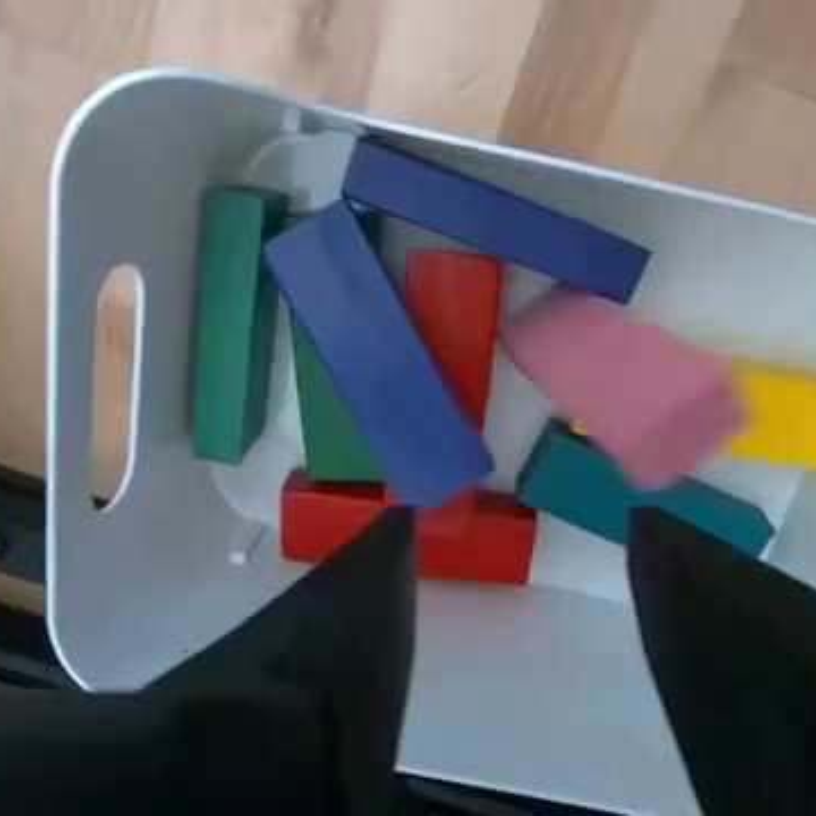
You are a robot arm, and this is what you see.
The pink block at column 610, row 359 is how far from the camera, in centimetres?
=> Somewhere near 17.1 centimetres.
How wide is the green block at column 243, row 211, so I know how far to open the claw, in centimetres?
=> Approximately 1.9 centimetres.
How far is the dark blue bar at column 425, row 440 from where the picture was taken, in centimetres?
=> Roughly 18.6 centimetres from the viewpoint.
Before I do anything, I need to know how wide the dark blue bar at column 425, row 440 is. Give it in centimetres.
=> I'd put it at 2.3 centimetres.
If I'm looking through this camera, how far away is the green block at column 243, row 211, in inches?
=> It's 7.1 inches away.
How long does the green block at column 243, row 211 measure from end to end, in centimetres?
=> It's 7.3 centimetres long.
